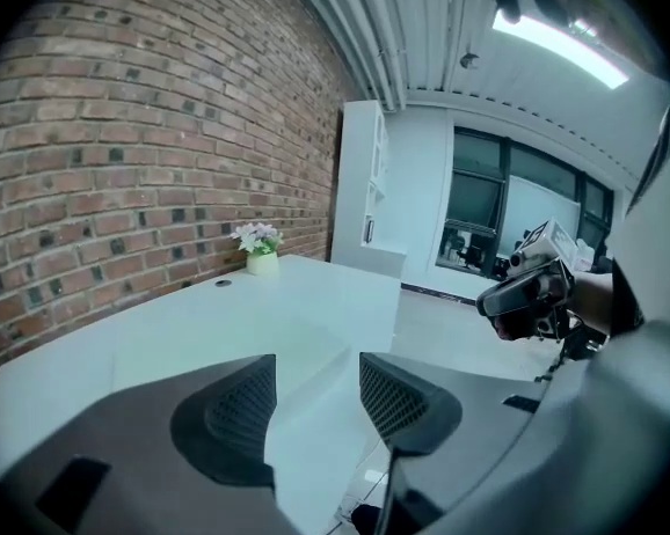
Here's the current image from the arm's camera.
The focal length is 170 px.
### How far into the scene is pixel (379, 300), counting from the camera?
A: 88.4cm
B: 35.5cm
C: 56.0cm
C: 56.0cm

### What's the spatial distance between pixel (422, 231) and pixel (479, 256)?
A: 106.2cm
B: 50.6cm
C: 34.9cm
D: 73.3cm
A: 106.2cm

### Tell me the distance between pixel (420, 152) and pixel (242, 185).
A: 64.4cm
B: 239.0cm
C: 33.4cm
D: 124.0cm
B: 239.0cm

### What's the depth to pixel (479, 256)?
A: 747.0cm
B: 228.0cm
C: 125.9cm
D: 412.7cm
B: 228.0cm

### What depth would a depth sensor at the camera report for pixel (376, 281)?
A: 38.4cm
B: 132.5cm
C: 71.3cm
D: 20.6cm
C: 71.3cm

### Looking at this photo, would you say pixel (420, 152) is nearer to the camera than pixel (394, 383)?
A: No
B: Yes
A: No

